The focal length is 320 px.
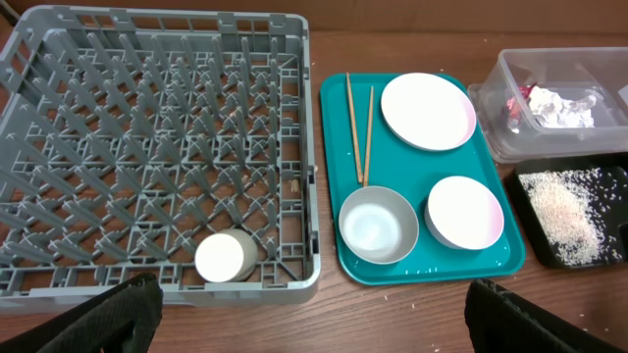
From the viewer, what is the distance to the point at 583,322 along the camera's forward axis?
1.564 ft

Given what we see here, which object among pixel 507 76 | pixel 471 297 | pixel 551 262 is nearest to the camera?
pixel 471 297

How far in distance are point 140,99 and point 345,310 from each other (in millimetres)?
489

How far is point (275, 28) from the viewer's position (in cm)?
60.8

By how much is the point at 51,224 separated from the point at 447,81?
0.723 m

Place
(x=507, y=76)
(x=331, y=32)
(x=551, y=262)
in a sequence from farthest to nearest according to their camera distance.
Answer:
(x=331, y=32) > (x=507, y=76) > (x=551, y=262)

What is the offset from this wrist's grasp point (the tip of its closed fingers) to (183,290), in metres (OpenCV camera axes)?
(-0.147, 0.095, 0.264)

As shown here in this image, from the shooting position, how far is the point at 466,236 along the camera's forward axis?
49.5cm

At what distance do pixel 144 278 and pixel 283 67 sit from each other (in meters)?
0.605

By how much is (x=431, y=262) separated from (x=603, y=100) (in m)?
0.568

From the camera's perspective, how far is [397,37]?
0.735 metres

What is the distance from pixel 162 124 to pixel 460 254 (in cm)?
54.2

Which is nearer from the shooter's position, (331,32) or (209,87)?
(209,87)

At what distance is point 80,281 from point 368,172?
460mm

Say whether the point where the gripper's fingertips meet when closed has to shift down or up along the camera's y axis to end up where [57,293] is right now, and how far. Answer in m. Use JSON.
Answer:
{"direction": "down", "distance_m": 0.095}

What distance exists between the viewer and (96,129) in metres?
0.532

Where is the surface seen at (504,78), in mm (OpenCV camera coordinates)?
(339, -175, 564)

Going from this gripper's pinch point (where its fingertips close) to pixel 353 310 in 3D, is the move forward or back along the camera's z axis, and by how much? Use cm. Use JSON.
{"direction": "forward", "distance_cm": 36.4}

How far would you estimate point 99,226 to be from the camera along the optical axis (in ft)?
1.519

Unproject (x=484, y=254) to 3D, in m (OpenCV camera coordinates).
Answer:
(0.273, 0.125, 0.511)

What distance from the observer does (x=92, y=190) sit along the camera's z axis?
49.4 cm

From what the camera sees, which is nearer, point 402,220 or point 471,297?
point 471,297

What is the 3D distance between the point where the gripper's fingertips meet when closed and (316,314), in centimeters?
39.3

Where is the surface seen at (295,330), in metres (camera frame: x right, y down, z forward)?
(-0.027, 0.214, 0.442)

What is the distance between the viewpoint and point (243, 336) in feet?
1.421

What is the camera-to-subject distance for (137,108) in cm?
54.3

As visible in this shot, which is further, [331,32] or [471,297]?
[331,32]
